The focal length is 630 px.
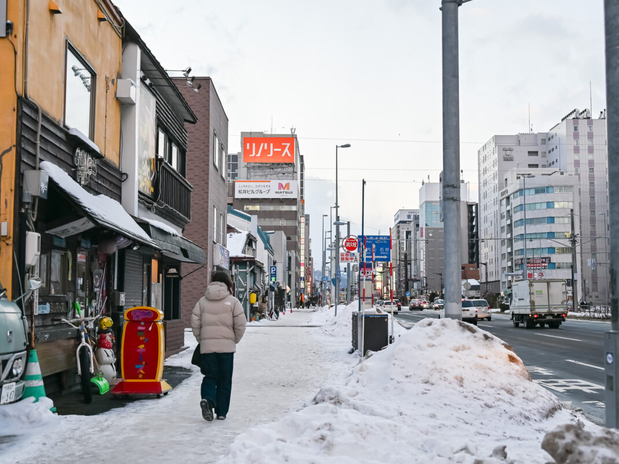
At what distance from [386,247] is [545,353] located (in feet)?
27.7

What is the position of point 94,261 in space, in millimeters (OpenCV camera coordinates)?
(-3943, 542, 11488)

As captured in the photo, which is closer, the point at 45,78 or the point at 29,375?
the point at 29,375

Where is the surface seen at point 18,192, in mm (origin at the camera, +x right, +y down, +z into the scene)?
(-3759, -509, 8113)

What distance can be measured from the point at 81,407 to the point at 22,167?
336 cm

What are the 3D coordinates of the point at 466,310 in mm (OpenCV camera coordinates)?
(10967, 5494, 43677)

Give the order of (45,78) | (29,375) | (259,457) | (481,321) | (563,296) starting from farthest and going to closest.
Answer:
(481,321) > (563,296) > (45,78) > (29,375) > (259,457)

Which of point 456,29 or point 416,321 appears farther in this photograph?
point 416,321

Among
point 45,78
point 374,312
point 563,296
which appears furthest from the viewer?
point 563,296

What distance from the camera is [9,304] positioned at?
6.76 m

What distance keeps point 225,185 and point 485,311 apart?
23556 millimetres

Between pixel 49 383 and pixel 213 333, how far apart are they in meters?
3.13

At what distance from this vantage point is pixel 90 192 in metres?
11.2

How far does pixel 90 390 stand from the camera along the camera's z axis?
897cm

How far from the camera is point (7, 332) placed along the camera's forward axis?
6.30 meters

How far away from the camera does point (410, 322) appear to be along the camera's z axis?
37.5 meters

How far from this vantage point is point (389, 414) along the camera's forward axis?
6937 millimetres

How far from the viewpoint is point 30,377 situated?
7609 mm

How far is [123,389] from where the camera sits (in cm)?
951

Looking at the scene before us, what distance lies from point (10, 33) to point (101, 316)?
213 inches

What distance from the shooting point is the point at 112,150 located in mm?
12590

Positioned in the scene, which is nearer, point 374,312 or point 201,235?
point 374,312

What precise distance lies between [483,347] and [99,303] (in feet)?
23.2
